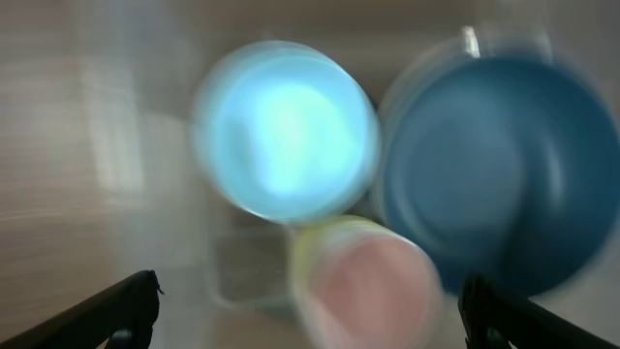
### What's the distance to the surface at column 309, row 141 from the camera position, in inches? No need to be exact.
10 in

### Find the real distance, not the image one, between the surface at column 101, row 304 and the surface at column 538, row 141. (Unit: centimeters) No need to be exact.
33 cm

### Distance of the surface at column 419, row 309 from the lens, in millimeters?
175 mm

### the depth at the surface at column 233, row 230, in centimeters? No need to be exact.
28 cm

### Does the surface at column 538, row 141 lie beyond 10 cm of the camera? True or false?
True

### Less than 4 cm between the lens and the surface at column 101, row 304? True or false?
False

